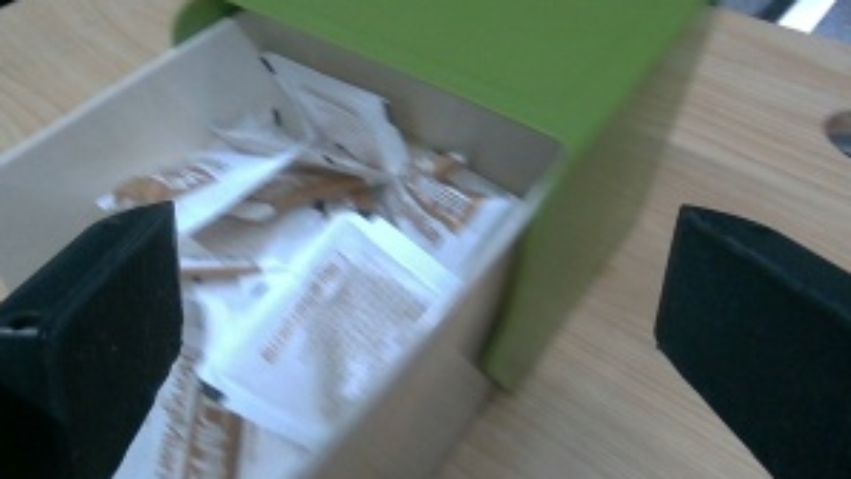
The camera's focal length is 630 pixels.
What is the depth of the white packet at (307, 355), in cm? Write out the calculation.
Actual span ~ 6.4 cm
Edges: (249, 418), (412, 244)
Span in the image = sqrt((412 - 249)**2 + (418 - 244)**2) = 238 px
Distance = focal length * actual span / span in the image = 630 * 6.4 / 238 = 16.9 cm
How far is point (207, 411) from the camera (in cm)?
17.7
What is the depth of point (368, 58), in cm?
18.3
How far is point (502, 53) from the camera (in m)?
0.184
